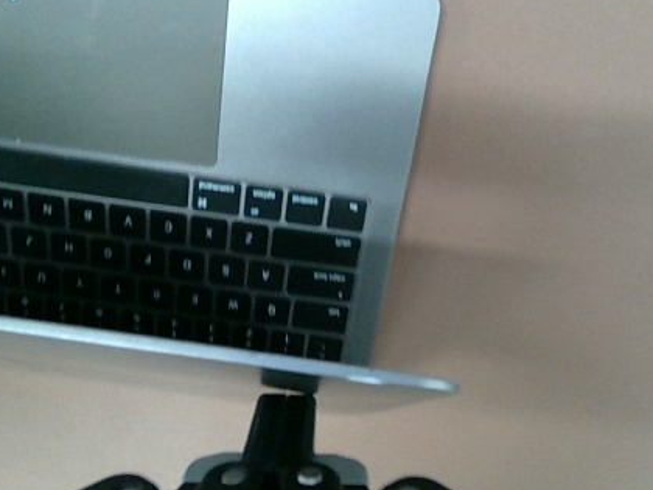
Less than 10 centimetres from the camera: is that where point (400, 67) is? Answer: No.
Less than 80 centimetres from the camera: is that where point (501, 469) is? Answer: Yes.
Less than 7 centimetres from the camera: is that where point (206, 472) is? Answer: No.
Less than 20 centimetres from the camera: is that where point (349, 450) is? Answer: No.
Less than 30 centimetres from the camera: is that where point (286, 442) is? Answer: Yes.
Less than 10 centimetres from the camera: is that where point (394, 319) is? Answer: No.
